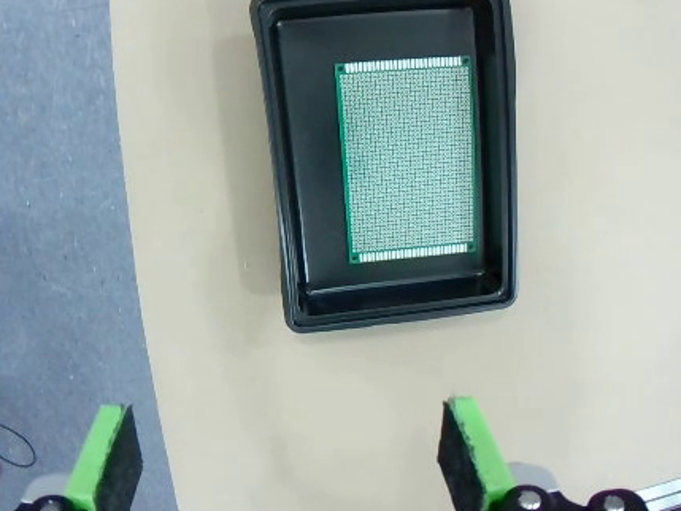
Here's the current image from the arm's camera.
So how far away from us is point (181, 310) in this picture (inches)? Answer: The camera's distance to point (181, 310) comes out to 13.9 in.
I want the one farther from the camera, point (13, 275) or point (348, 457). Answer: Comparing point (13, 275) with point (348, 457), the object at greater depth is point (13, 275).
If you measured straight from point (13, 275) to point (153, 126) with a ruler, what would you get (inches)? Answer: The direct distance between point (13, 275) and point (153, 126) works out to 44.7 in.
Out of point (662, 375) and point (515, 54), which one is the farther away? Answer: Between point (662, 375) and point (515, 54), the greater distance from the camera belongs to point (662, 375).
What distance separates point (153, 126) from the camera (inches)? Answer: The depth at point (153, 126) is 12.4 in.
In this picture, how far from the camera is point (569, 118) (inches)? Answer: In this image, the depth of point (569, 118) is roughly 13.2 in.
